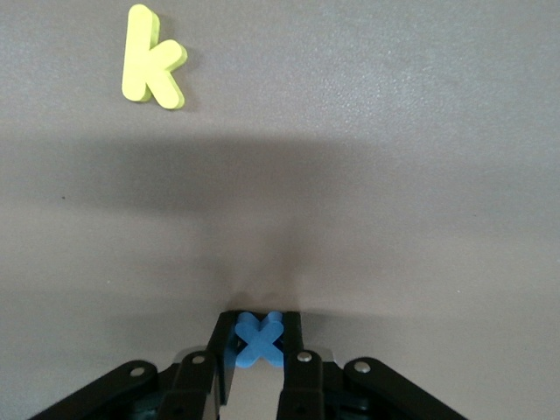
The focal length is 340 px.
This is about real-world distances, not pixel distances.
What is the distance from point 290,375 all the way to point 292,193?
2.70 inches

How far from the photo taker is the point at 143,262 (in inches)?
5.93

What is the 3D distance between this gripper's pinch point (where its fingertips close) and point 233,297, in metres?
0.026

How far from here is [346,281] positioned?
14.9 cm

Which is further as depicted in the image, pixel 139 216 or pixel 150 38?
pixel 139 216

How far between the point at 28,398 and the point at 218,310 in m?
0.112

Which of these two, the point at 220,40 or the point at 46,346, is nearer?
the point at 220,40

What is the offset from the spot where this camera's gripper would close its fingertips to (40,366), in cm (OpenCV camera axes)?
(-10.8, 1.7, 0.2)

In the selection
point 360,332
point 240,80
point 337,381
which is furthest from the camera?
point 360,332

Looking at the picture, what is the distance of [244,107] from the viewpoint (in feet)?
0.438

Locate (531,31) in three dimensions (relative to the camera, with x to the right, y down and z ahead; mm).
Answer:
(92, -66, 124)

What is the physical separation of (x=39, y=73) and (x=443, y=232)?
0.579 feet

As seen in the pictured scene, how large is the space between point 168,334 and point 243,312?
3.8 cm

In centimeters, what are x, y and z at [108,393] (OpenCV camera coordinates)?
(-5.1, 5.4, 10.0)

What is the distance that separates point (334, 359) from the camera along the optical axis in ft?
0.521

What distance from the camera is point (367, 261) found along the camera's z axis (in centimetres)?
14.7

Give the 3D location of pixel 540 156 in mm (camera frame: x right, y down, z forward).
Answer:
(103, -22, 134)

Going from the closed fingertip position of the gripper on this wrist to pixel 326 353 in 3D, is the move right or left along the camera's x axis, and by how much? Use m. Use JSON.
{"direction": "right", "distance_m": 0.032}

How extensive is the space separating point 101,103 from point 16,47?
38mm

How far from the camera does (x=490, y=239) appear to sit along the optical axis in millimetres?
142

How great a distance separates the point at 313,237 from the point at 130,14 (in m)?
0.109

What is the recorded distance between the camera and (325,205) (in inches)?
5.57

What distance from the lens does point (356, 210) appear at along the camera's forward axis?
0.142 m

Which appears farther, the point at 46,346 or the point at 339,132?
the point at 46,346

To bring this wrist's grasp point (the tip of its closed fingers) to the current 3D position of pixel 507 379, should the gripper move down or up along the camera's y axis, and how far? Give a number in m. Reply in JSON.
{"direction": "down", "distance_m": 0.019}

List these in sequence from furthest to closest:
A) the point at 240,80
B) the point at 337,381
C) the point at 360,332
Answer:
the point at 360,332
the point at 240,80
the point at 337,381

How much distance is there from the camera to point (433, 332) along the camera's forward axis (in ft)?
0.503
